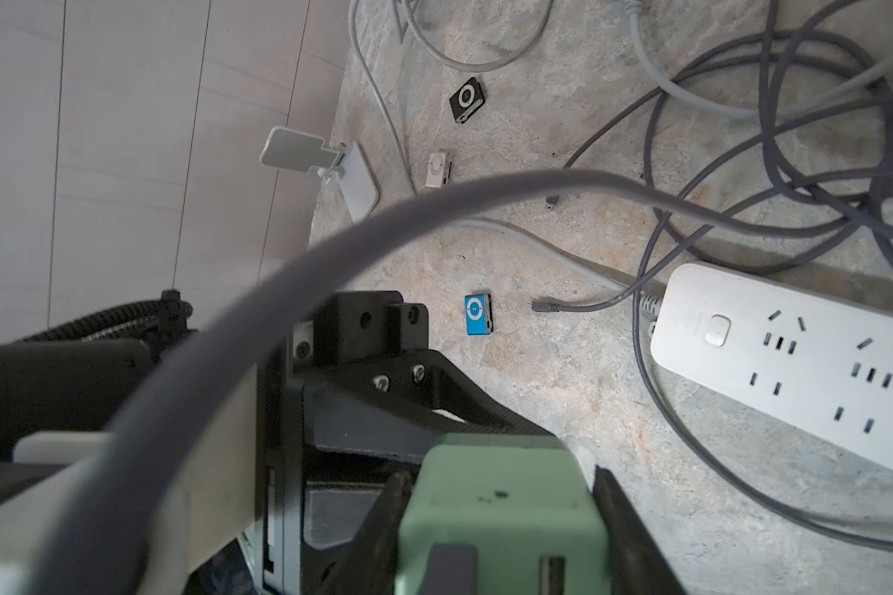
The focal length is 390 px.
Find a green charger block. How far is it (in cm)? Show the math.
Pixel: (501, 496)
Opposite edges: (404, 514), (599, 514)
Size in pixels = 599 - 404 = 195 px
True size ≈ 3.8 cm
Distance = focal length * true size / size in pixels = 390 * 3.8 / 195 = 7.6 cm
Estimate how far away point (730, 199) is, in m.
0.286
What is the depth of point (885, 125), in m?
0.236
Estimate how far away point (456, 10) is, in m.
0.472
